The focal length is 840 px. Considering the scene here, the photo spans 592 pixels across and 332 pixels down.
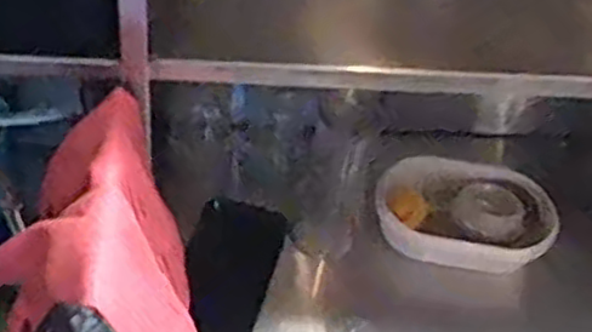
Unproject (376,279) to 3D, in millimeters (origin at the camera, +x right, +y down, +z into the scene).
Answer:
(82, 115, 852)

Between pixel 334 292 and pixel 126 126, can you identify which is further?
pixel 334 292

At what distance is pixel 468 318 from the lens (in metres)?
0.856

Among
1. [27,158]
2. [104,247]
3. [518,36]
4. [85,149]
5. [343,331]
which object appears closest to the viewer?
[104,247]

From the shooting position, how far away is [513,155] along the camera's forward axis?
37.10 inches

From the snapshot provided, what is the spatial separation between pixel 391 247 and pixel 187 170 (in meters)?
0.227

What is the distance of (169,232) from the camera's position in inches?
23.77

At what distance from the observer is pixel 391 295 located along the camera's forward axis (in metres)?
0.854

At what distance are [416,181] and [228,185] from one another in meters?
0.194

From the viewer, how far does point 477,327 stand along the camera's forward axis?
860mm

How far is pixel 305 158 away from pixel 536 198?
23.8 cm

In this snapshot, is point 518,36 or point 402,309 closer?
point 518,36

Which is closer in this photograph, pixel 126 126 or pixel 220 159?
pixel 126 126

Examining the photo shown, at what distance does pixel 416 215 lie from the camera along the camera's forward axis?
2.742ft

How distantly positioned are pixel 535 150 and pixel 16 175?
564 millimetres

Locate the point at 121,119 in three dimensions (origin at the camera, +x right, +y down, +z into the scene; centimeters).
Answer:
(-11.1, -3.0, 53.3)

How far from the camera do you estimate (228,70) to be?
54.2 centimetres

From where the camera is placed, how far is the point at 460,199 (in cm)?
86.0

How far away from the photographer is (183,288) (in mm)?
613

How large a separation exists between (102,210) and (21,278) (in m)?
0.087

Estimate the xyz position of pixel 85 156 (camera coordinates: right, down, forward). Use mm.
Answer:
(-133, -6, 526)

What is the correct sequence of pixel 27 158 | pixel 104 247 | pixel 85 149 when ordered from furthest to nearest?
1. pixel 27 158
2. pixel 85 149
3. pixel 104 247

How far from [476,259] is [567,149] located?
17.3 cm
